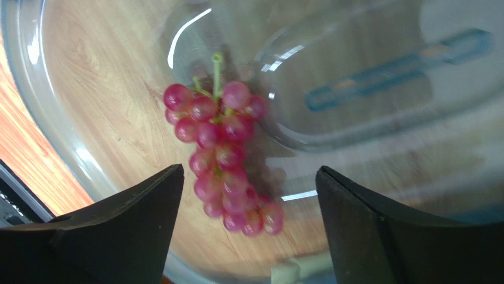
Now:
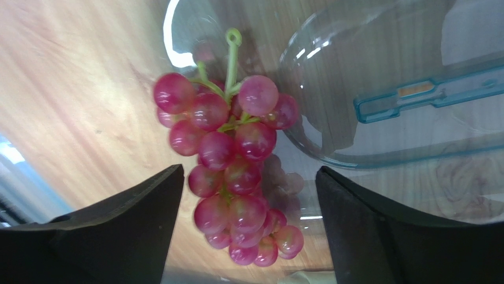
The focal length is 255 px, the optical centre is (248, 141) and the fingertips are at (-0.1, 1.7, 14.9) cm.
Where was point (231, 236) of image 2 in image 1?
[223, 205]
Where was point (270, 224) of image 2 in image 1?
[254, 197]
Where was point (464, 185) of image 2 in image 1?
[403, 159]
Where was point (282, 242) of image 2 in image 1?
[266, 216]
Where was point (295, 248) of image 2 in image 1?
[277, 220]
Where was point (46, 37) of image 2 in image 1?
[86, 68]
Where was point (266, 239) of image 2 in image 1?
[253, 214]
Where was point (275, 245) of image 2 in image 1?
[260, 219]
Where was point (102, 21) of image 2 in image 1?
[126, 55]
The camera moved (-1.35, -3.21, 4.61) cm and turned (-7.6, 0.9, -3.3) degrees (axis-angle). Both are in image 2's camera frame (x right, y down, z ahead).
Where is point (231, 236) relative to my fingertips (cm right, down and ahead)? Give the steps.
In image 1: (223, 205)
Lens distortion: small
Corrected for the turn = (223, 205) rotated by (7.6, -0.9, 3.3) degrees = (217, 168)
Disparity in y = 168 - 236 = -68 px
Pixels from centre = 168 - 141 = 27 px
Depth = (focal length × move down - pixels from centre × move ahead) / disparity = (255 × (-3.21) - 27 × 4.61) / (-68) = (-818.55 - 124.47) / (-68) = -943.02 / (-68) = 13.9 cm
Right of the camera = (x - centre x) × depth / focal length = (231 - 248) × 13.9 / 255 = -0.9 cm
Down from the camera = (y - centre y) × depth / focal length = (236 - 141) × 13.9 / 255 = 5.2 cm
Offset = (right, down, depth) - fingertips = (-0.9, 5.2, 13.9) - (-0.1, 1.7, 14.9) = (-0.8, 3.5, -1.0) cm
Would closing now pinch that exact spot? maybe
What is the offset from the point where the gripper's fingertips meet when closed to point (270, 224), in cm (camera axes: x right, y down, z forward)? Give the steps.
In image 1: (254, 197)
Lens distortion: small
Corrected for the turn = (254, 197) rotated by (7.6, -0.9, 3.3) degrees = (248, 162)
Disparity in y = 162 - 224 = -62 px
Pixels from centre = 162 - 141 = 21 px
Depth = (focal length × move down - pixels from centre × move ahead) / disparity = (255 × (-3.21) - 21 × 4.61) / (-62) = (-818.55 - 96.81) / (-62) = -915.36 / (-62) = 14.8 cm
Right of the camera = (x - centre x) × depth / focal length = (270 - 248) × 14.8 / 255 = 1.3 cm
Down from the camera = (y - centre y) × depth / focal length = (224 - 141) × 14.8 / 255 = 4.8 cm
Offset = (right, down, depth) - fingertips = (1.3, 4.8, 14.8) - (-0.1, 1.7, 14.9) = (1.4, 3.1, -0.1) cm
Would closing now pinch that exact spot? no
